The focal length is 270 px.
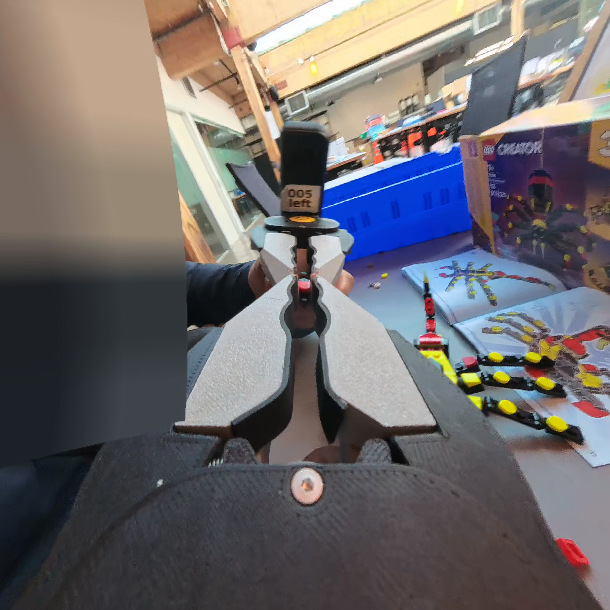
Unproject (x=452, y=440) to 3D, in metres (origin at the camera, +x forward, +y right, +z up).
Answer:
(0.062, 0.034, -0.031)

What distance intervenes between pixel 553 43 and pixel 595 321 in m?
6.558

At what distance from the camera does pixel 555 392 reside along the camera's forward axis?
0.541 feet

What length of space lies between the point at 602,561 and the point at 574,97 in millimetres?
390

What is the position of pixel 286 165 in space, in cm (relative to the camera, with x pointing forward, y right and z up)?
(24.6, -1.8, 13.0)

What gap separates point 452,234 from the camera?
419 mm

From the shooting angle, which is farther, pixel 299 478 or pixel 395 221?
pixel 395 221

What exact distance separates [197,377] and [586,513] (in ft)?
0.597

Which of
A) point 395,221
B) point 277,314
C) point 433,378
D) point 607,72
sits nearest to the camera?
point 433,378

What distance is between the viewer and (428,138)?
13.813 ft

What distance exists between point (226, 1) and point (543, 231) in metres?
6.201

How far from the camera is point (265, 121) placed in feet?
15.348

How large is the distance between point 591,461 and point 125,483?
0.205 m

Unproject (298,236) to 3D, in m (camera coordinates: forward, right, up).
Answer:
(0.245, -0.006, 0.064)

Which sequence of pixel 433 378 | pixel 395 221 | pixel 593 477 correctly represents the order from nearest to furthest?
pixel 433 378 < pixel 593 477 < pixel 395 221

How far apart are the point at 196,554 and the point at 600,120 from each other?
274 mm

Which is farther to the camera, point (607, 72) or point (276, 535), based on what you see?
point (607, 72)

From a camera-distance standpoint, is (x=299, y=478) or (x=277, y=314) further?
(x=277, y=314)

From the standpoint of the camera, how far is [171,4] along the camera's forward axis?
371.8 centimetres

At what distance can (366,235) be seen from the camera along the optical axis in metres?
0.437

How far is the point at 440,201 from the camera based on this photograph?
390 mm

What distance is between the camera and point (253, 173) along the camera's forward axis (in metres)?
1.333

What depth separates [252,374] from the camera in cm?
7.7
